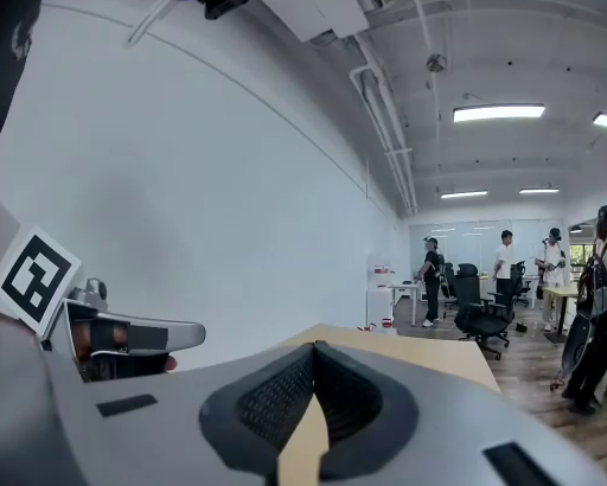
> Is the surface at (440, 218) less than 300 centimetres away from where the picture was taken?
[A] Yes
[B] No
B
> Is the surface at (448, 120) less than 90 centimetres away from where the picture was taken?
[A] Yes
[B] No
B
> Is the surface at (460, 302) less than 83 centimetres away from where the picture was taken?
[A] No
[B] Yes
A
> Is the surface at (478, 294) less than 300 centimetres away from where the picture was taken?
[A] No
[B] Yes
B
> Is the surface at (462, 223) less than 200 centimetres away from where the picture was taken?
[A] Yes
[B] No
B
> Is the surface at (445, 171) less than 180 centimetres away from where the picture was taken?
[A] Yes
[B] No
B
